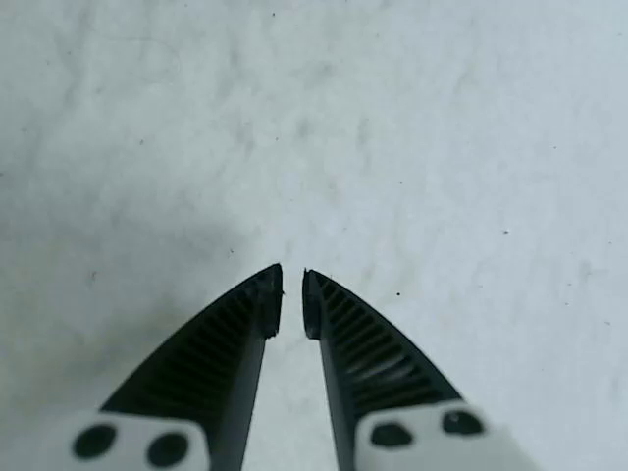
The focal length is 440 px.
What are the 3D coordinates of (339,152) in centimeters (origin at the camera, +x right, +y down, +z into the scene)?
(0.7, -3.2, 17.2)

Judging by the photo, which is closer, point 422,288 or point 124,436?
point 124,436

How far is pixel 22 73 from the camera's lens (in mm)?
133

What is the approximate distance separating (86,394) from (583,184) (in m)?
0.234

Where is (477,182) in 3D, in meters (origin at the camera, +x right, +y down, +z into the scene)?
(0.069, -0.024, 0.198)

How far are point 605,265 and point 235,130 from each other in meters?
0.193

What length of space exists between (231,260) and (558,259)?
0.511ft

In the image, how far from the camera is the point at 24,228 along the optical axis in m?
0.128

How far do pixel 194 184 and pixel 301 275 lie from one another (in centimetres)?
4.8

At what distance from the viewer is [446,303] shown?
182 mm

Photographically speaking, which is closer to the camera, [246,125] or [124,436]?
[124,436]

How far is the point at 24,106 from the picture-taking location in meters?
0.132

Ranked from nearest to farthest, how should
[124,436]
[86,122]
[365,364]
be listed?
[124,436] < [365,364] < [86,122]

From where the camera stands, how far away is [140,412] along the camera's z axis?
0.081 metres

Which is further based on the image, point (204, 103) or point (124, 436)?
point (204, 103)

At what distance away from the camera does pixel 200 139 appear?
0.496 feet

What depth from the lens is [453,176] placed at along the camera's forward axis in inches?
7.59

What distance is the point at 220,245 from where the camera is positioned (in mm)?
149

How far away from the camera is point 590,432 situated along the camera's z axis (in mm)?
205

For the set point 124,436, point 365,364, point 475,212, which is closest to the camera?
point 124,436

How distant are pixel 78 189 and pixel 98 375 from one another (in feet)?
0.183

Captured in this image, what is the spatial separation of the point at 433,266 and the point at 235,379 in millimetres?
111

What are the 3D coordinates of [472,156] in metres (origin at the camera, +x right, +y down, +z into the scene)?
(0.067, -0.036, 0.199)
